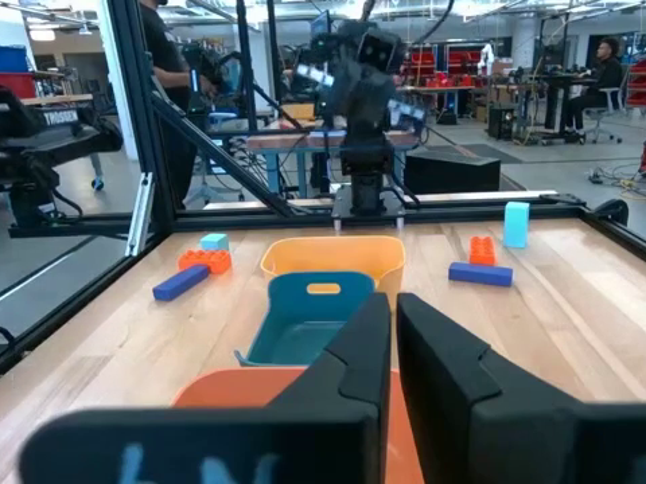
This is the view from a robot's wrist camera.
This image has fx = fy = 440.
Input: Is pixel column 116, row 198 in excess of 5200 millimeters from the lens?
Output: no
Input: Who's closer to the camera, pixel column 380, row 135 or pixel column 176, row 295?
Output: pixel column 176, row 295
Input: So how far is pixel column 569, row 390 from pixel column 380, row 135? Measure in millimeters. Digits only.
Output: 488
